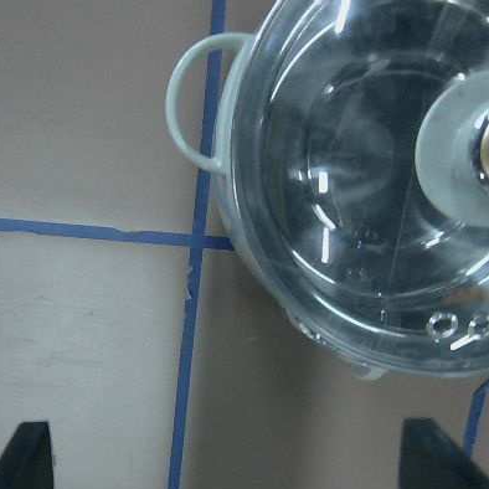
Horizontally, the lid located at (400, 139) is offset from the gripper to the right.
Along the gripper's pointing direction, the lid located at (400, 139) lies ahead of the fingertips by 24.7 cm.
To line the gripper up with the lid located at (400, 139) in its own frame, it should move 12.5 cm right and 9.3 cm up.
